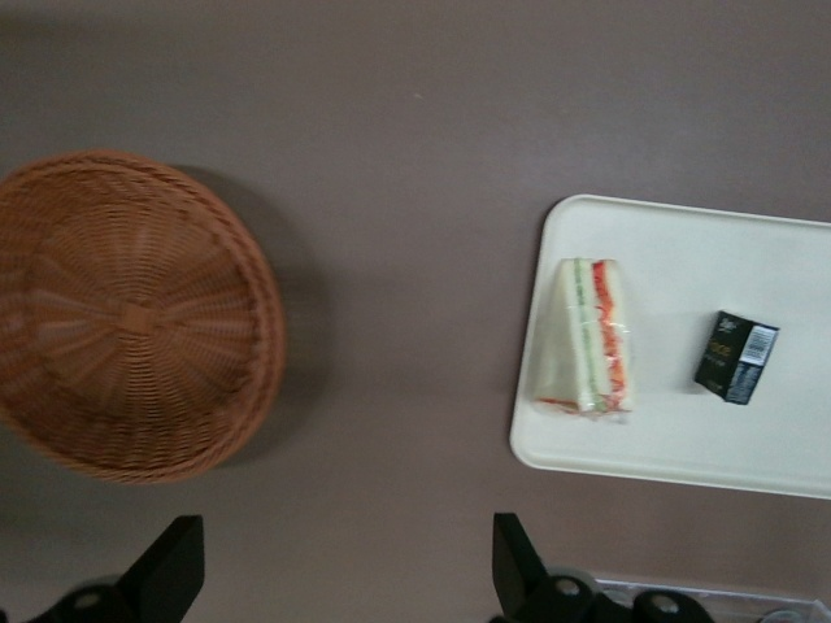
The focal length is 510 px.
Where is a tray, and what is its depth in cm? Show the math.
Position in the image: (766, 443)
Endpoints: (668, 482), (697, 209)
Span in the image = √((697 − 668)² + (482 − 209)²) = 275 px
Physical span ≈ 27.0 cm
Depth = focal length × physical span ÷ span in the image = 510 × 27.0 ÷ 275 = 50.1 cm
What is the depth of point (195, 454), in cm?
45.9
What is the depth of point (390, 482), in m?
0.517
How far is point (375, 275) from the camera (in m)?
0.472
